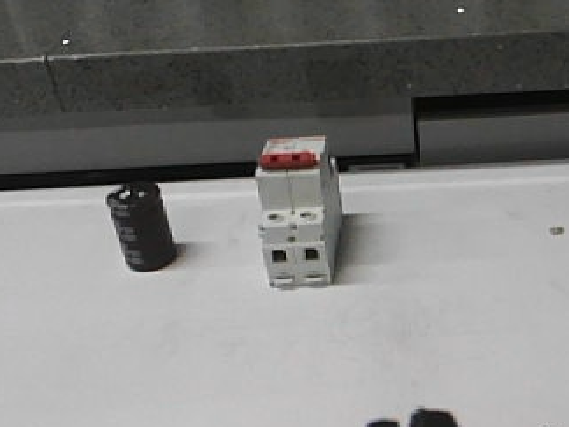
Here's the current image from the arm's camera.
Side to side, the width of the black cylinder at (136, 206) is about 2.7 cm.
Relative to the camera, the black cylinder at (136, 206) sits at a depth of 48.5 cm.
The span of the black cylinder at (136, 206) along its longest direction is 5.1 cm.
